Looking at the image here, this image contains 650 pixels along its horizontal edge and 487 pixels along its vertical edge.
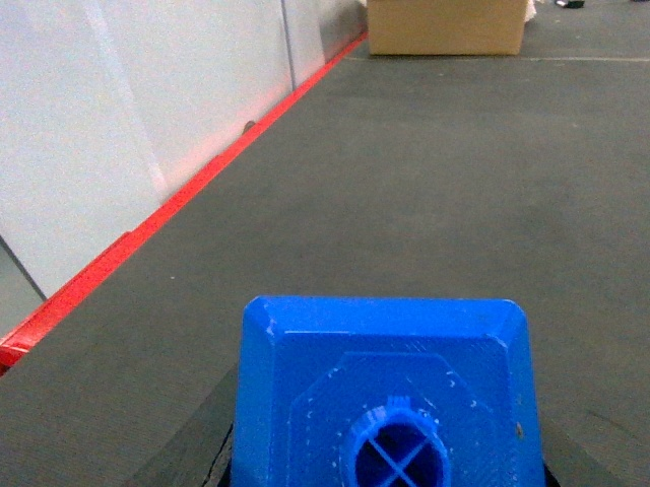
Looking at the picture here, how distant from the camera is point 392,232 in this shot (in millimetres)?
554

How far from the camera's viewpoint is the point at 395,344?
6.2cm

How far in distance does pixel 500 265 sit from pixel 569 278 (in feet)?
0.24

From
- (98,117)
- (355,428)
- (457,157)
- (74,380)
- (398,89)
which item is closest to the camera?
(355,428)

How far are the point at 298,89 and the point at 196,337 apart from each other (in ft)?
2.86

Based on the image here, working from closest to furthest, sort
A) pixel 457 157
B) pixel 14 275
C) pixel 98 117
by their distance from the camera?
pixel 14 275, pixel 98 117, pixel 457 157

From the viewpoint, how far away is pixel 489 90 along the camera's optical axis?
38.64 inches

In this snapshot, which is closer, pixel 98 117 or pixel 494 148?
pixel 98 117

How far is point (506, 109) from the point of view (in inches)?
34.55

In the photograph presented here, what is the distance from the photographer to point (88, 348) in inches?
17.25

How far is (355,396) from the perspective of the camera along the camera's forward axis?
6.3cm

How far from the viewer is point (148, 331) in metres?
0.45

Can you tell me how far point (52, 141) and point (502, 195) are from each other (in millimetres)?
611

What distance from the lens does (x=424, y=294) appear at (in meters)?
0.46

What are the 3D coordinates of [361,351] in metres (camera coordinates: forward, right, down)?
(0.062, 0.004, 0.015)

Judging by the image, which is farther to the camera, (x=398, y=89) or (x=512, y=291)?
(x=398, y=89)

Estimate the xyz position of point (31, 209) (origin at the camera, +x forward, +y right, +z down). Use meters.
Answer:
(0.487, -0.361, -0.054)

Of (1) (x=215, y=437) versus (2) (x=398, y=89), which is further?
(2) (x=398, y=89)

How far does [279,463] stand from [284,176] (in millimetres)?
681

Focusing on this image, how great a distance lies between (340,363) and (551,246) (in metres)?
0.52

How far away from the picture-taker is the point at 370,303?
0.07 meters

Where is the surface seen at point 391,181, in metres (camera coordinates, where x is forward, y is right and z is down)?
(0.669, 0.095, -0.120)

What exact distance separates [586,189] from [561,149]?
0.14 meters
